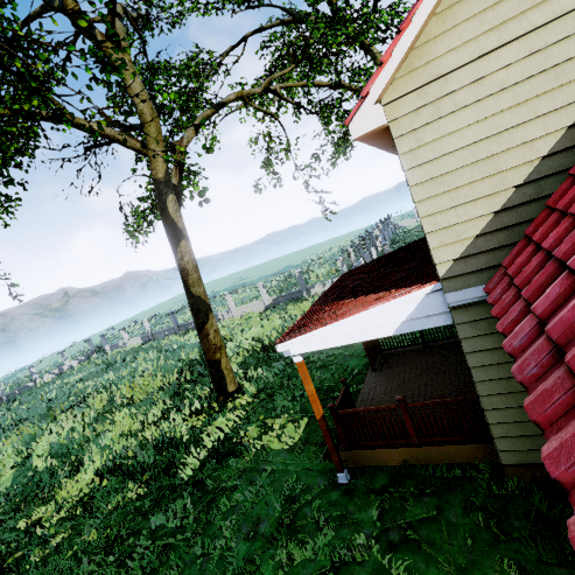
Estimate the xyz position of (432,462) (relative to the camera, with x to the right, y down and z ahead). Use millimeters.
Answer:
(2746, 3380, 7532)

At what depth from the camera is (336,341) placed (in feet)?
22.9

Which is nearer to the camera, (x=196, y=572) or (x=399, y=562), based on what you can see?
(x=399, y=562)

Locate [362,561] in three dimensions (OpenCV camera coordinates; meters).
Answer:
(1.12, 4.26, 5.97)

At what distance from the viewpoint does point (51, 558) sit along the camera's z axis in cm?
805

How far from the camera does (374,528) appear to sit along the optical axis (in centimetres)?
649

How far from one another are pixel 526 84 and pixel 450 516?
21.0 feet

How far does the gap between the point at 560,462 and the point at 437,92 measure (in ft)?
15.9

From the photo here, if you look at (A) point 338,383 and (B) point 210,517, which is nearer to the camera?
(B) point 210,517

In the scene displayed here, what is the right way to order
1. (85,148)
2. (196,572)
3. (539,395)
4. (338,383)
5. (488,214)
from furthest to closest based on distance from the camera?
1. (85,148)
2. (338,383)
3. (196,572)
4. (488,214)
5. (539,395)

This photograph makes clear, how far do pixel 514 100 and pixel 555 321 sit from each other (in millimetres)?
3440

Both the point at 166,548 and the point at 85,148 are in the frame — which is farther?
the point at 85,148

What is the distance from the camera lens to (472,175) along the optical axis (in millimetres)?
5489

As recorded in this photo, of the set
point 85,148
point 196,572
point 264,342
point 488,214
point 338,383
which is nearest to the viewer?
point 488,214

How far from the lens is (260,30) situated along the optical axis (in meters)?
32.9

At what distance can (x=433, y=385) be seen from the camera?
375 inches

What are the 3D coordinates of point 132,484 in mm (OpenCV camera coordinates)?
(-4438, 5592, 10288)

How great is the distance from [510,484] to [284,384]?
8.23m

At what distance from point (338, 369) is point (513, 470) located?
7.28m

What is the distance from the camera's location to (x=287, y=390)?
41.8 ft

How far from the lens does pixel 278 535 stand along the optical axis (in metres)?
6.94

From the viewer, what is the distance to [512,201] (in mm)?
5415

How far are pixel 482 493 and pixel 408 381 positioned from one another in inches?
146
